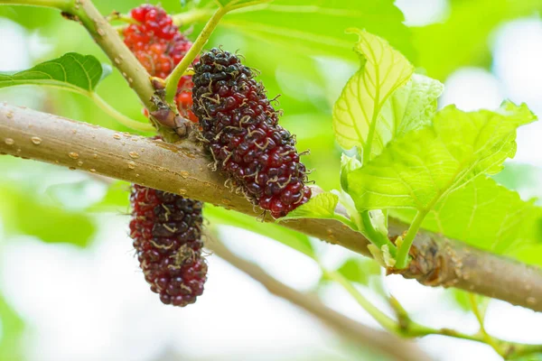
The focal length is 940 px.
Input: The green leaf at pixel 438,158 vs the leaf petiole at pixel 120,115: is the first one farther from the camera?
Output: no
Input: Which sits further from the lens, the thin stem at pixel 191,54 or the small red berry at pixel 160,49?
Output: the small red berry
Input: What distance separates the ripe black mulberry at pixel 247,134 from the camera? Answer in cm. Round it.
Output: approx. 15 centimetres
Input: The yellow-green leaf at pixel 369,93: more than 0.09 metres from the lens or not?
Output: yes
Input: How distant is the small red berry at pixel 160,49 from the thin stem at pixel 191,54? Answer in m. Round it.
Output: approx. 0.04 metres
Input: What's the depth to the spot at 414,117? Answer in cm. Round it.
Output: approx. 15 centimetres
